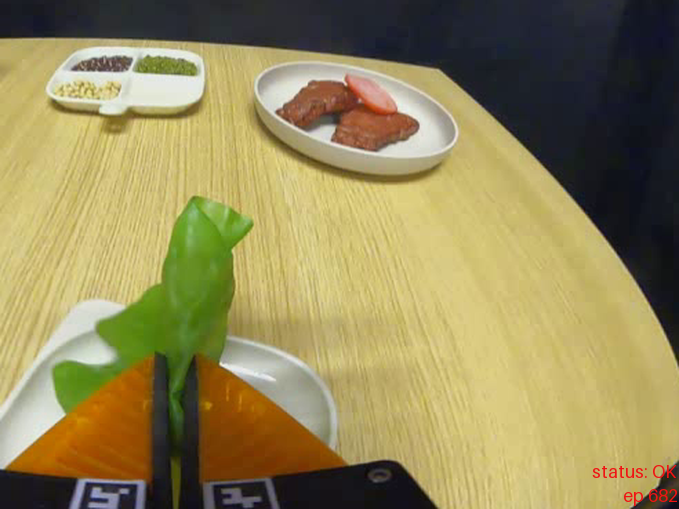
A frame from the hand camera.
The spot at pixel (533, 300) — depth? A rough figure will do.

Approximately 32 centimeters.

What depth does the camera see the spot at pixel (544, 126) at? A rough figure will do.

Around 84 centimeters.

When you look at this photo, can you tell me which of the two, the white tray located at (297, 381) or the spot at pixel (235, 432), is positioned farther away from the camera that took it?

The white tray located at (297, 381) is the farther one.

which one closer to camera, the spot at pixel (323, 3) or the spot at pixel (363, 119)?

It's the spot at pixel (363, 119).

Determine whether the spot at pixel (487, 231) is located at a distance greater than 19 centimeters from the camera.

Yes

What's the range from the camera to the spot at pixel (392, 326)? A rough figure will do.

Looks like 27 centimeters.

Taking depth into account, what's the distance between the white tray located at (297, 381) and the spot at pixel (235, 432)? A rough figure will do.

Approximately 11 centimeters.

